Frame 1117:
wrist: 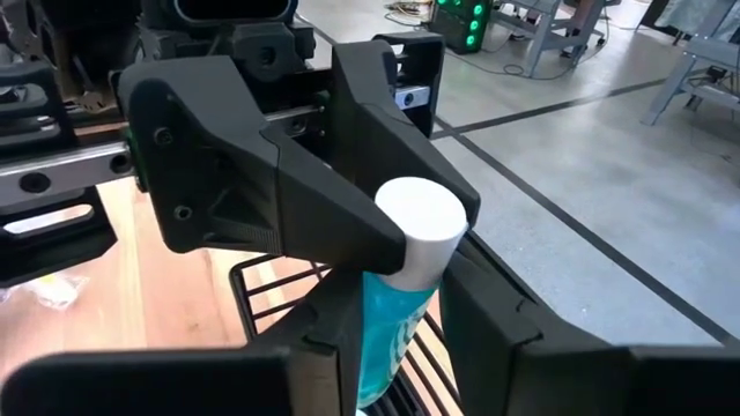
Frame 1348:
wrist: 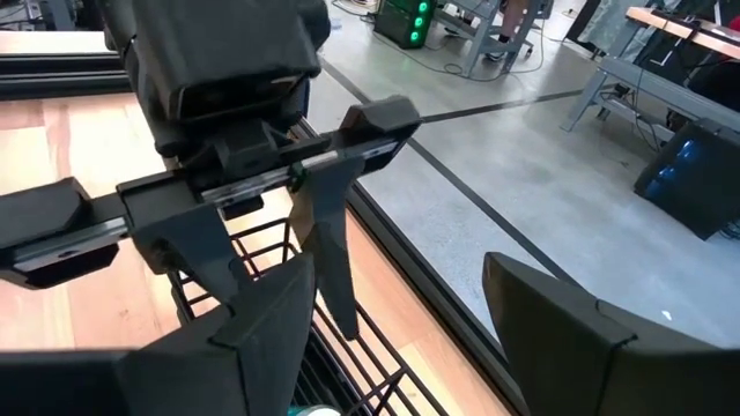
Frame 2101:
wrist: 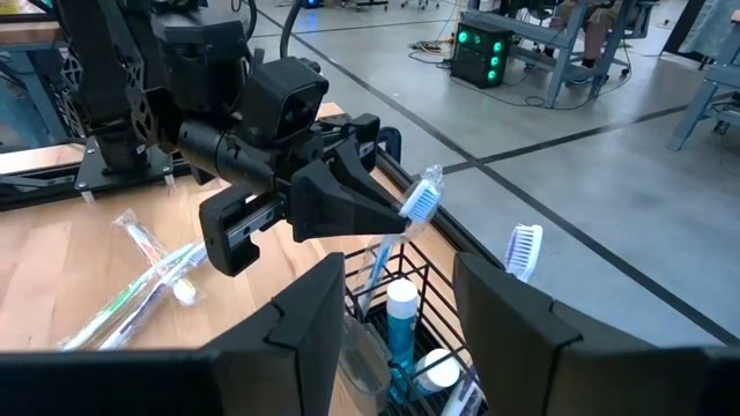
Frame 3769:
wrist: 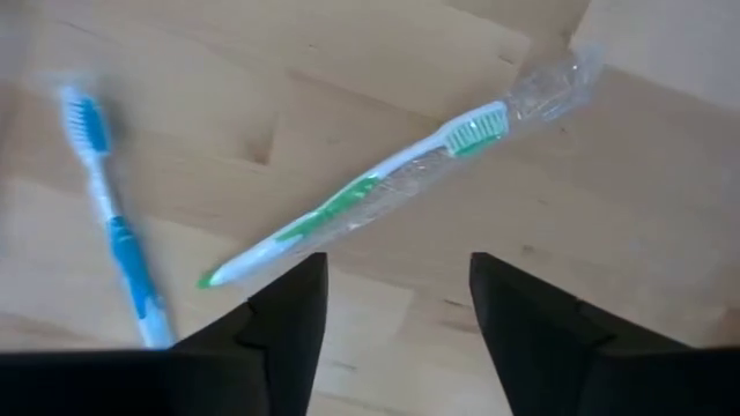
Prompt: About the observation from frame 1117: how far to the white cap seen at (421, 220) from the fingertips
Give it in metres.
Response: 0.026m.

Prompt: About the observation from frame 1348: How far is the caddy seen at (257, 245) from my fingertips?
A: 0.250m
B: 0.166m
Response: A

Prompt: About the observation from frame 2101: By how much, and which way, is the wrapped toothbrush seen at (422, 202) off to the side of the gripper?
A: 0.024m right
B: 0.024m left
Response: A

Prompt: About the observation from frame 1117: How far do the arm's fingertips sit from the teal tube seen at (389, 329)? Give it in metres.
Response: 0.018m.

